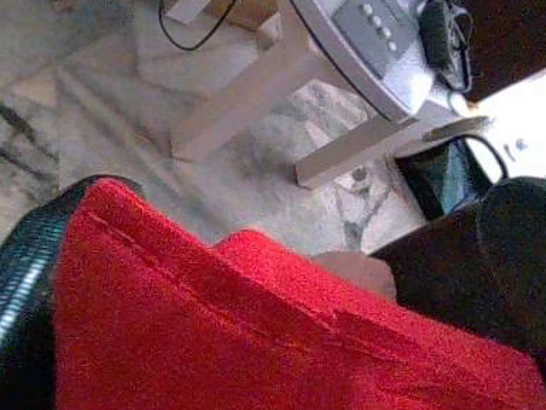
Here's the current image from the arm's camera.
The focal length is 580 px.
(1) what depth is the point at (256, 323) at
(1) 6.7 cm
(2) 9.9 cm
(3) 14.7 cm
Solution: 1
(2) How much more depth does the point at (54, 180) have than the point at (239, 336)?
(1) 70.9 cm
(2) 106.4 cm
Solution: 1
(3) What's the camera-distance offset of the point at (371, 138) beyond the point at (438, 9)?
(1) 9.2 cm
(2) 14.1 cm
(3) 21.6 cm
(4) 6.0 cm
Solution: 3
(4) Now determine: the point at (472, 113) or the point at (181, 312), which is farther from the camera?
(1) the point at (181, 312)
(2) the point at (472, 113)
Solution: 2
